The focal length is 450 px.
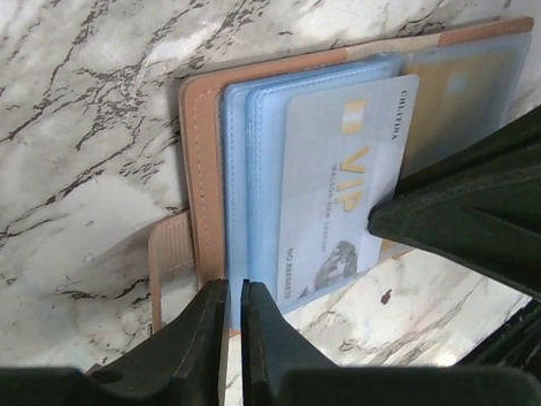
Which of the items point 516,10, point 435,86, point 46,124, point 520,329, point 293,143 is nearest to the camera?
point 46,124

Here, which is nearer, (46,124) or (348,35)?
(46,124)

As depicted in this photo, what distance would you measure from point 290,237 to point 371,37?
2.90 inches

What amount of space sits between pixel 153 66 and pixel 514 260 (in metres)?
0.146

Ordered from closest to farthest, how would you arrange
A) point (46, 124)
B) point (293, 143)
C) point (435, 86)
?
1. point (46, 124)
2. point (293, 143)
3. point (435, 86)

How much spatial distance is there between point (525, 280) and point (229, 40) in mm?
136

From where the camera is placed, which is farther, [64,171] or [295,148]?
[295,148]

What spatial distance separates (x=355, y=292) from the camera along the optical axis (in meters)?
0.221

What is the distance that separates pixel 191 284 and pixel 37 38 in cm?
9.0

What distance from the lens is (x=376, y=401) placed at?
1.24 inches

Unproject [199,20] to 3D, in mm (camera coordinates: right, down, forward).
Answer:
(-19, -48, 120)

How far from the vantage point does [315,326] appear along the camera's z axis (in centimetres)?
21.4

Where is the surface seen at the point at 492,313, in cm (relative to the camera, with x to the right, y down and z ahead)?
(17.1, 8.5, 34.6)

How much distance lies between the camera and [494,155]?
16.7 centimetres

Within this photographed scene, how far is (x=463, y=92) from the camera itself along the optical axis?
0.182 metres

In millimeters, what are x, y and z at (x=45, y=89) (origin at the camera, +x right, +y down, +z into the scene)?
(-53, -27, 106)

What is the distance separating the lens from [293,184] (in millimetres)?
150

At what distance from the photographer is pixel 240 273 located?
16.0 cm

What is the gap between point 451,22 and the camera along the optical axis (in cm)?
17.7

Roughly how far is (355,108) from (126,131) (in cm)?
7.4

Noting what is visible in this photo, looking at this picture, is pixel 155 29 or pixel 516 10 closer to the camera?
pixel 155 29

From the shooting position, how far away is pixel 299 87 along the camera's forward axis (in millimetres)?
135

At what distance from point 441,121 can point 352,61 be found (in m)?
0.053
